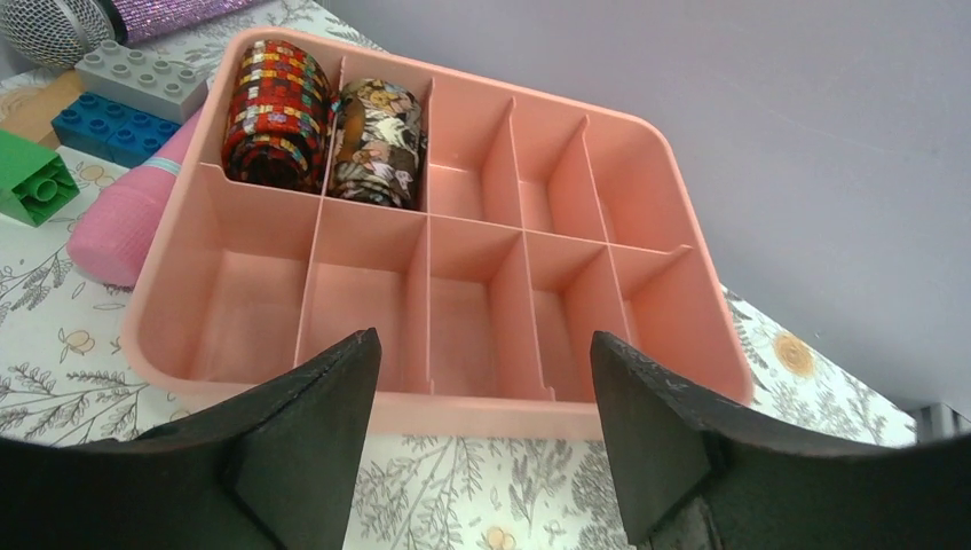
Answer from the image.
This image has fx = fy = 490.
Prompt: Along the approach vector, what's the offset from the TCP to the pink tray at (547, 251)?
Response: Approx. 0.137 metres.

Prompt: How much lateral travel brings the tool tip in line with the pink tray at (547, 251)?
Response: Right 0.041 metres.

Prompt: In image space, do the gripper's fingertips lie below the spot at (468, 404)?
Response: No.

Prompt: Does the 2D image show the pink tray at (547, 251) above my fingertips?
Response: Yes.

